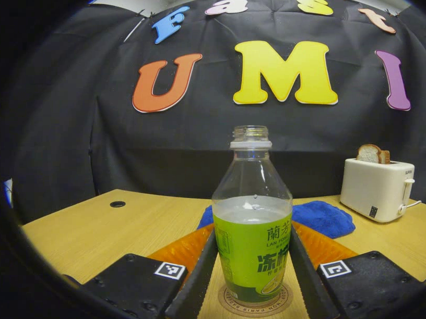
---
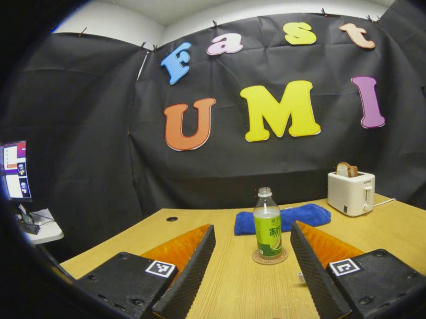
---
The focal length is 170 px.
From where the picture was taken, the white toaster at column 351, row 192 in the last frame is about 38.3 cm away.
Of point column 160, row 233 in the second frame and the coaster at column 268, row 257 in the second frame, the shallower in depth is the coaster at column 268, row 257 in the second frame.
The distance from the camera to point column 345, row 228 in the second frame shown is 33.4 cm.
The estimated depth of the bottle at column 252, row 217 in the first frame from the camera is 9.2 cm.
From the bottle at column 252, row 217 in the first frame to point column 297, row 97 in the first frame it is 44.2 cm.
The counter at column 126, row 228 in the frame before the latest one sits 30.4 cm from the camera.
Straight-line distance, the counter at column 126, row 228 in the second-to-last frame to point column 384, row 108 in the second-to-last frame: 83.5 cm.
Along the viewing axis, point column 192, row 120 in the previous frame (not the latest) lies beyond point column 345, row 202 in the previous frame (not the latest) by 15.6 cm.
